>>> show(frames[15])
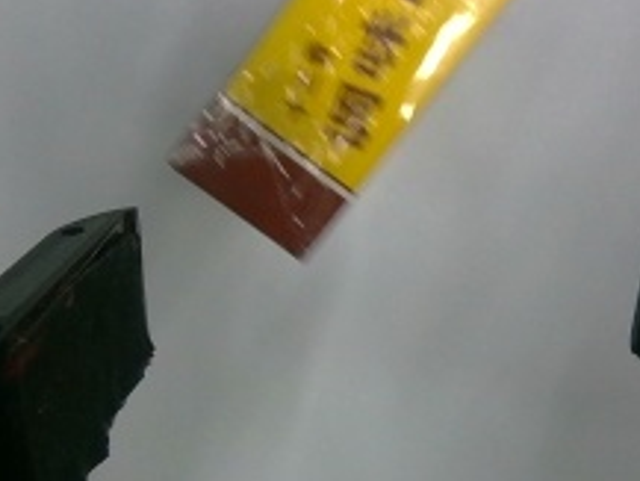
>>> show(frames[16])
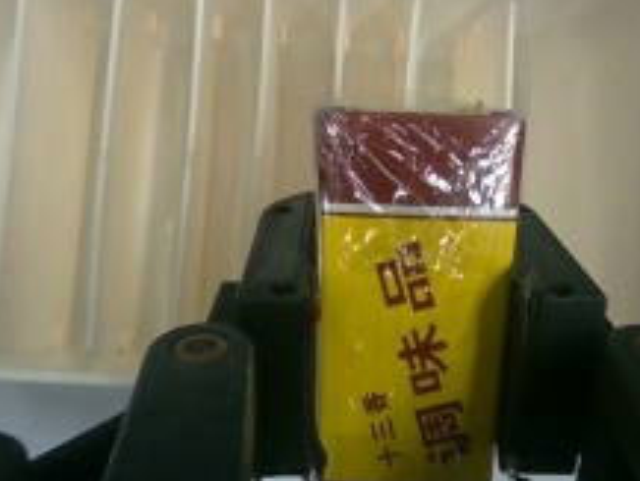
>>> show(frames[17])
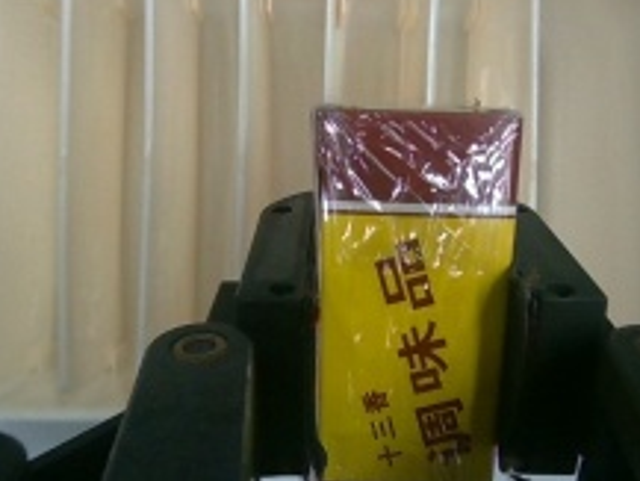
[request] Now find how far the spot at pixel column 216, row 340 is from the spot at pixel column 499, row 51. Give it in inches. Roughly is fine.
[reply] 7 in
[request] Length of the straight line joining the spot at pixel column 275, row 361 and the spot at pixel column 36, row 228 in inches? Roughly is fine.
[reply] 6 in
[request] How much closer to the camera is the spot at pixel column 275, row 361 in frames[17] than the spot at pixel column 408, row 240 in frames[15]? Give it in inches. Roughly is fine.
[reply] 5 in
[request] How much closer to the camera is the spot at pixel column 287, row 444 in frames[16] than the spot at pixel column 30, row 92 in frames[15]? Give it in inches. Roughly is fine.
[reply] 5 in
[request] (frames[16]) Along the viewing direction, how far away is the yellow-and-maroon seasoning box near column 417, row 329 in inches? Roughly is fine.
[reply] 3 in
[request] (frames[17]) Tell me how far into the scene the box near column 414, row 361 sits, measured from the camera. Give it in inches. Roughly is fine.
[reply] 3 in
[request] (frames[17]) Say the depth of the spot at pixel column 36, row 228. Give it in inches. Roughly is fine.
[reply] 8 in
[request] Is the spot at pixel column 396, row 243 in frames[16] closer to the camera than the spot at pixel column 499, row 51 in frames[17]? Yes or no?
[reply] yes
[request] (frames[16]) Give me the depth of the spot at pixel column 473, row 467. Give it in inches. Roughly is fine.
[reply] 4 in
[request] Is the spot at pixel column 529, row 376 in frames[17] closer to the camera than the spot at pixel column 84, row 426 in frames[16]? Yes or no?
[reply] yes
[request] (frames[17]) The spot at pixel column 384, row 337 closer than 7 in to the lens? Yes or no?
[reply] yes
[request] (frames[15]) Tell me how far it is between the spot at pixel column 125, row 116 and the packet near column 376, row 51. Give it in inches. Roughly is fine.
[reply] 6 in
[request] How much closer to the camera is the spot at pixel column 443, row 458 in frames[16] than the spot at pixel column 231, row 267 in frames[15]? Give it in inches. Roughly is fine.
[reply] 5 in
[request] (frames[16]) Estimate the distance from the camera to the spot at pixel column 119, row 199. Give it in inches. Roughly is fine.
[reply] 8 in
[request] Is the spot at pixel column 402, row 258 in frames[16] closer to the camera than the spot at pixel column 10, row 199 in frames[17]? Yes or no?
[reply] yes
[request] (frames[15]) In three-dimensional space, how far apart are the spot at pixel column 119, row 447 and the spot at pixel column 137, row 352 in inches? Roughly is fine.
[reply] 6 in
